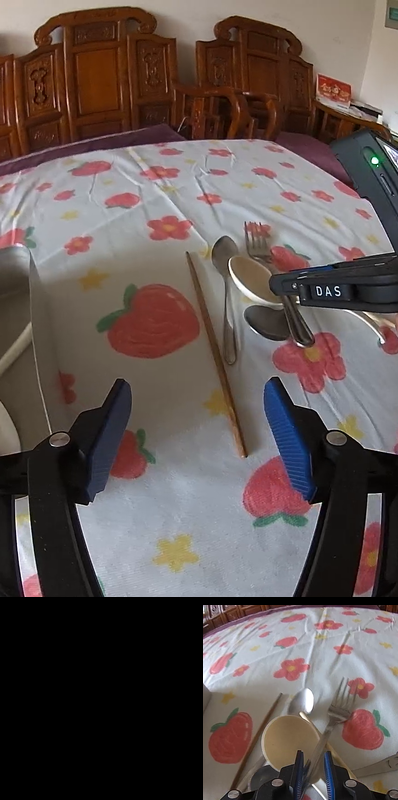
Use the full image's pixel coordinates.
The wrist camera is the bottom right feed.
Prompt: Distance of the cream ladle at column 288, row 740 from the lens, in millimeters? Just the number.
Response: 129

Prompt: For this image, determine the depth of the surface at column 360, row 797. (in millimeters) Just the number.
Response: 57

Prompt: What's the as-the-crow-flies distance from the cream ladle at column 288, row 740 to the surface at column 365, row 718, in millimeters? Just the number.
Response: 88

